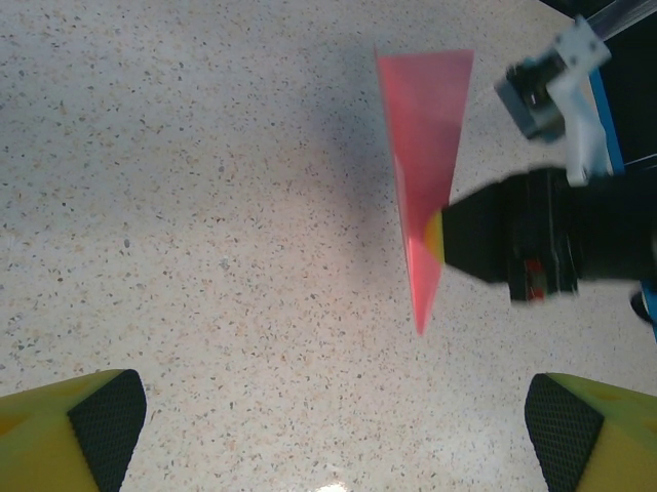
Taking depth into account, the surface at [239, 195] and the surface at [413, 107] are 14.0 centimeters apart.
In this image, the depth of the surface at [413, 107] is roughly 27.9 centimeters.
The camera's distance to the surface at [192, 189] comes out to 28.1 centimeters.
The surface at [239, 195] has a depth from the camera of 29.8 centimeters.
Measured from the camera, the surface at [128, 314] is 24.3 centimeters away.
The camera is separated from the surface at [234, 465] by 25.6 centimeters.
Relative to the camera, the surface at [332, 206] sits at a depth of 34.0 centimeters.
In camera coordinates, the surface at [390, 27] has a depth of 43.0 centimeters.
